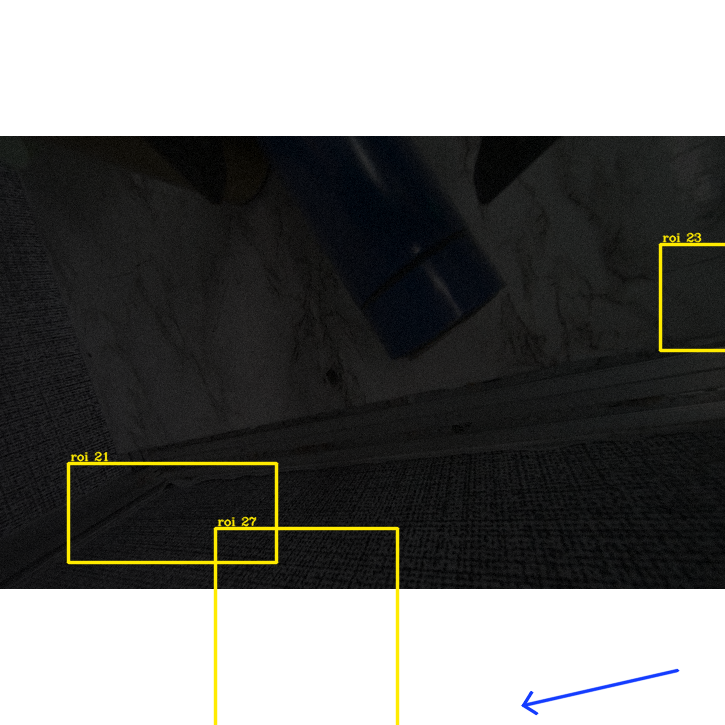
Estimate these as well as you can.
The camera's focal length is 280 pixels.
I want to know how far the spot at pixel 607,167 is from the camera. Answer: Estimated at 12.7 centimetres.
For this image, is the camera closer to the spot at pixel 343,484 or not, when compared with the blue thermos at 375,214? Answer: No.
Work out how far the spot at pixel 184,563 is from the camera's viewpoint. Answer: Estimated at 22.9 centimetres.
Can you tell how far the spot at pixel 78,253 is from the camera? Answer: 31.5 centimetres from the camera.
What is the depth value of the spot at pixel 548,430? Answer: Estimated at 20.7 centimetres.
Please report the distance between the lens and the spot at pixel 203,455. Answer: 35.9 centimetres from the camera.
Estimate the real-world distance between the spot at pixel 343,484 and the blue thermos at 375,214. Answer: Just about 22.1 centimetres.
